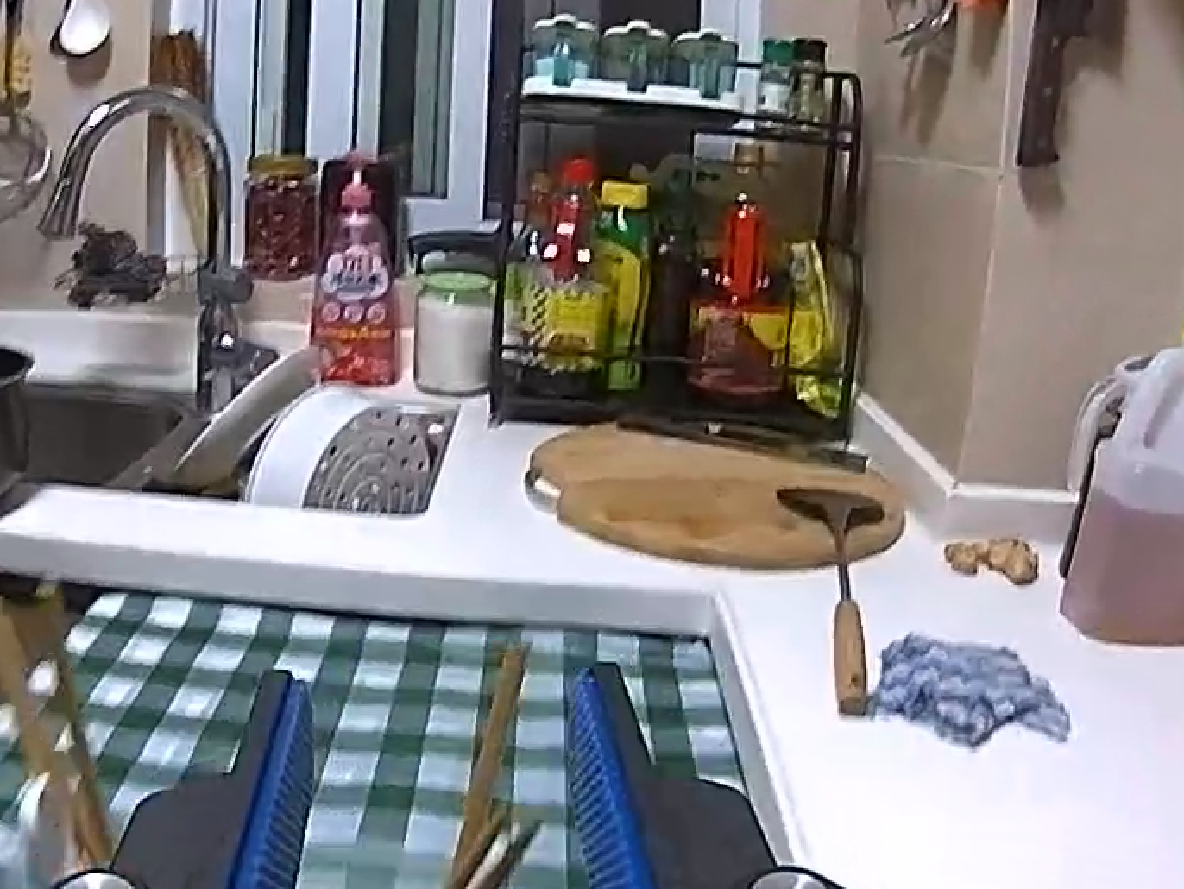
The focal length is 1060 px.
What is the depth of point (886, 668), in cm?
61.7
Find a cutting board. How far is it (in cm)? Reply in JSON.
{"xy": [623, 487], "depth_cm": 91.9}
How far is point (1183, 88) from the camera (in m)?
0.700
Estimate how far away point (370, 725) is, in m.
0.666
